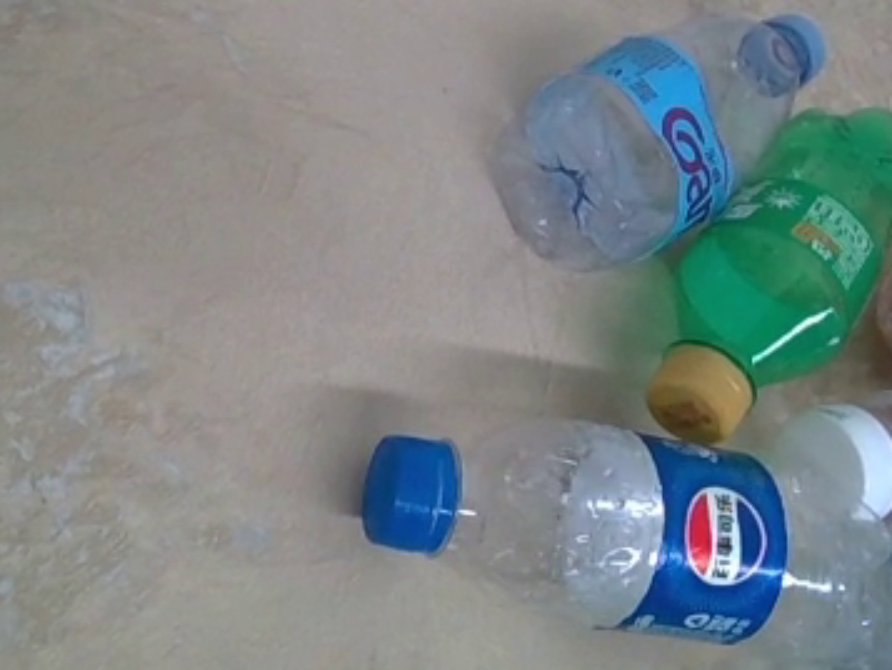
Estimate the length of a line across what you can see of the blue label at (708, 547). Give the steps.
True size: about 5.1 cm
Opposite edges: (698, 635), (720, 452)
Apparent size = sqrt((720 - 698)^2 + (635 - 452)^2) = 184 px
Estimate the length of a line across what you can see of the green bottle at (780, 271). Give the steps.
True size: about 5.6 cm
Opposite edges: (716, 222), (850, 326)
Apparent size = sqrt((850 - 716)^2 + (326 - 222)^2) = 170 px
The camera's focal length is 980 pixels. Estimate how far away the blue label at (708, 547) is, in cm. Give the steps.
Distance from the camera = focal length * true size / apparent size = 980 * 5.1 / 184 = 27.2 cm
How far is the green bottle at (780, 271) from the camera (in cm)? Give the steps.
Distance from the camera = focal length * true size / apparent size = 980 * 5.6 / 170 = 32.3 cm
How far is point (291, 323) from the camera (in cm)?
29.0
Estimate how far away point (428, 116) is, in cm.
34.1
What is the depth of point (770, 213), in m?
0.335
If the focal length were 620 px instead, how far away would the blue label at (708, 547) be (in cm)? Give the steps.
Distance from the camera = focal length * true size / apparent size = 620 * 5.1 / 184 = 17.2 cm
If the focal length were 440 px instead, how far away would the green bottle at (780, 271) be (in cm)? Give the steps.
Distance from the camera = focal length * true size / apparent size = 440 * 5.6 / 170 = 14.5 cm
